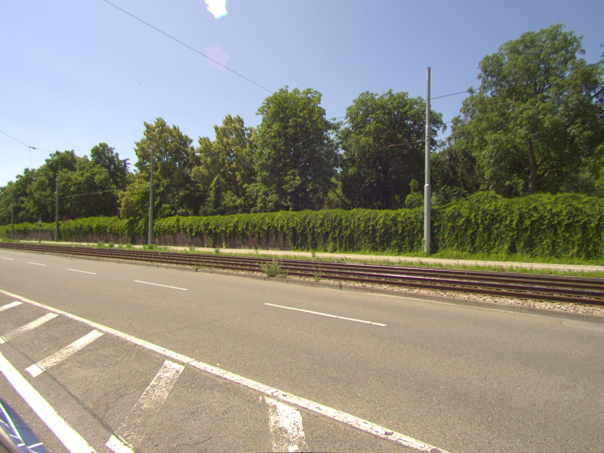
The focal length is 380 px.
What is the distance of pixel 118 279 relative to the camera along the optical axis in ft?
41.4

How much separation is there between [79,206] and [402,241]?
63.0m

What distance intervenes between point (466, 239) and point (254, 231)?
1704cm

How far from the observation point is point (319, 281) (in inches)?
441

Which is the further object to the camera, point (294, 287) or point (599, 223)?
point (599, 223)

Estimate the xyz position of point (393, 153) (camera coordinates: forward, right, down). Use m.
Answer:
(31.05, 7.57, -5.87)

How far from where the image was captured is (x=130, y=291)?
9.86 metres

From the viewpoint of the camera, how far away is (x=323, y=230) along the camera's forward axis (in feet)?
85.9

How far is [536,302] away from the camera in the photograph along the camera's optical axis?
8.49 m

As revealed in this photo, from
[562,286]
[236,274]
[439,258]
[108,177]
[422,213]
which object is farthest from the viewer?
[108,177]

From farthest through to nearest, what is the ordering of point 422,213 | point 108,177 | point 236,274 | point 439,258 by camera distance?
1. point 108,177
2. point 422,213
3. point 439,258
4. point 236,274

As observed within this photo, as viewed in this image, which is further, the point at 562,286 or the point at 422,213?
the point at 422,213

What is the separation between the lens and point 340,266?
17881 mm

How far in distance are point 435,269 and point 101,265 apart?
16189 millimetres

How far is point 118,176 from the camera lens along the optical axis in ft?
248

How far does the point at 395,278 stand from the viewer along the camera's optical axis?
41.9ft

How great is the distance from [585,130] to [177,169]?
130 ft

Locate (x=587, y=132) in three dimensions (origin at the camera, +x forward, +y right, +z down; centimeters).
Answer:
(2109, 1607, -514)

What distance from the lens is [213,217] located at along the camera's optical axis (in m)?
37.7

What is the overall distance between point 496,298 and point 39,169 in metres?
93.0

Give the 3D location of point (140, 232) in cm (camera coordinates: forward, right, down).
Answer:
(4356, -1863, 72)

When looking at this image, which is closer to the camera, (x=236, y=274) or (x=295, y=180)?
(x=236, y=274)

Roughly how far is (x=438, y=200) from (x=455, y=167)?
409 centimetres
